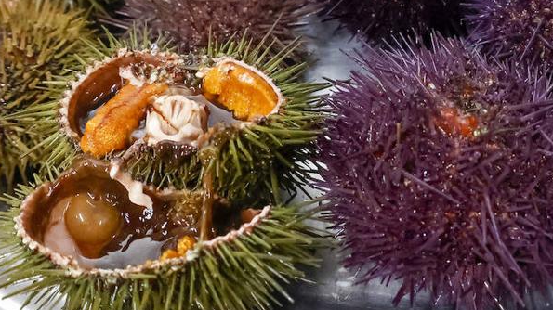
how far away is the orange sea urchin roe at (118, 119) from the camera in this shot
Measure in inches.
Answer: 10.4
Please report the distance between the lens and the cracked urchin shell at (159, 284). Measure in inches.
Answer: 9.4
